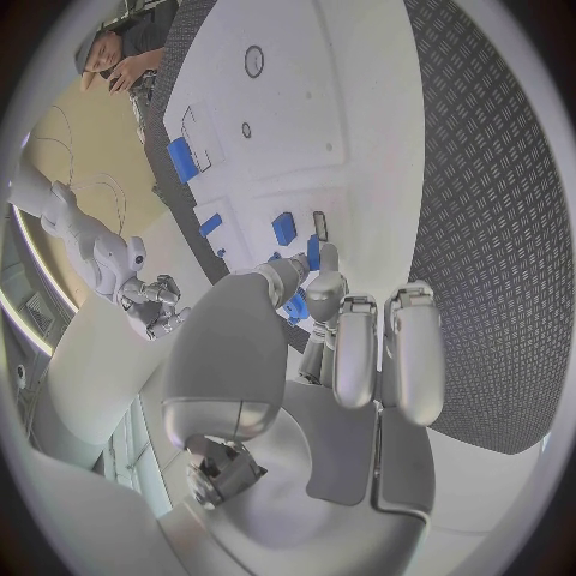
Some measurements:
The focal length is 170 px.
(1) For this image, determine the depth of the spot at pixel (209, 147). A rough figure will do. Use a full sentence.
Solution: The image puts the spot at pixel (209, 147) at a depth of 150 millimetres.
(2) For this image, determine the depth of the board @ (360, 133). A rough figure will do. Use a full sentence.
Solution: The image puts the board @ (360, 133) at a depth of 77 millimetres.
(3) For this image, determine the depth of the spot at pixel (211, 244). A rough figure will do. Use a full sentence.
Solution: The image puts the spot at pixel (211, 244) at a depth of 331 millimetres.
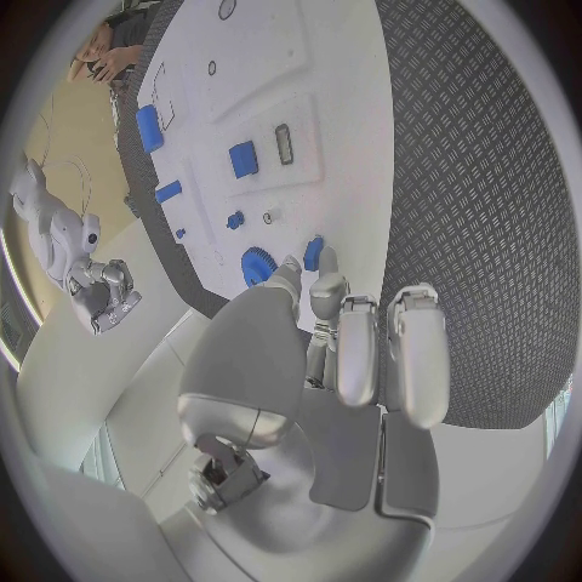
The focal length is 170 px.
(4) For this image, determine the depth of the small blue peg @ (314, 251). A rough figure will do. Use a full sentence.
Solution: The image puts the small blue peg @ (314, 251) at a depth of 136 millimetres.
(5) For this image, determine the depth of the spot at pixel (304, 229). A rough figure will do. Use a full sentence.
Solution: The image puts the spot at pixel (304, 229) at a depth of 147 millimetres.
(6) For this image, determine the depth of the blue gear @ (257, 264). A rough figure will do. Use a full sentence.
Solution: The image puts the blue gear @ (257, 264) at a depth of 193 millimetres.
